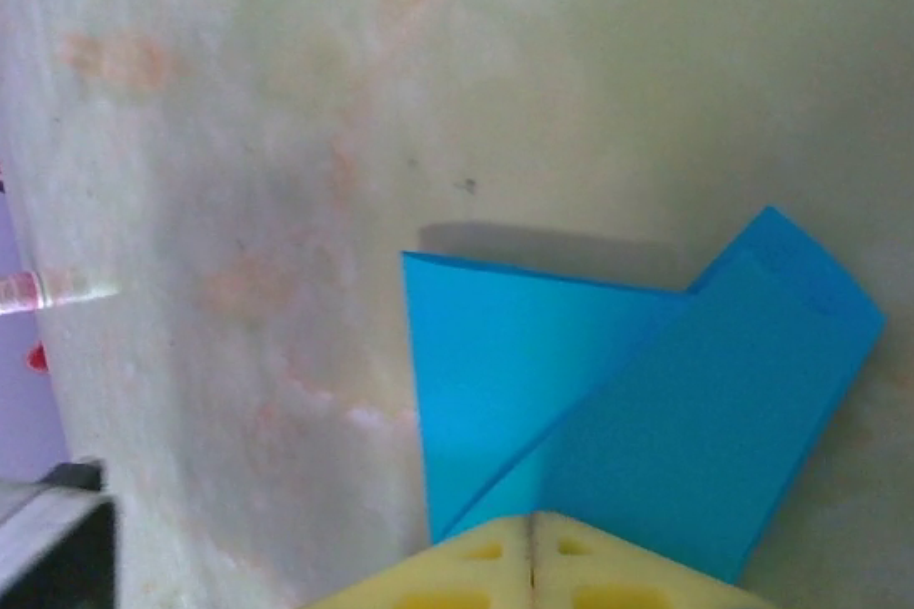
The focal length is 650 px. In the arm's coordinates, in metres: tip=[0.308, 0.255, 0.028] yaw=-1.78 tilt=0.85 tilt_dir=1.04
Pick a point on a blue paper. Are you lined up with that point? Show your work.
Blue paper: at (656, 416)
Where the gripper would land if it went straight down: (601, 506)
Error right in the picture ≈ 0.015 m
Error up in the picture ≈ 0.022 m
Picture right, in the arm's axes = (cos(yaw), sin(yaw)) = (cos(-1.78), sin(-1.78)) = (-0.208, -0.978)
Picture up, in the arm's axes = (-sin(yaw), cos(yaw)) = (0.978, -0.208)
Move = error right × picture right + error up × picture up = 0.015 × (-0.208, -0.978) + 0.022 × (0.978, -0.208) = (0.018, -0.019) m
Goal = tip + move = (0.308, 0.255) + (0.018, -0.019) = (0.326, 0.236) m
Length of the move = √(0.018² + (-0.019)²) = 0.026 m
Lined up (within 0.02 m)? 0.026 ≥ 0.02, so no
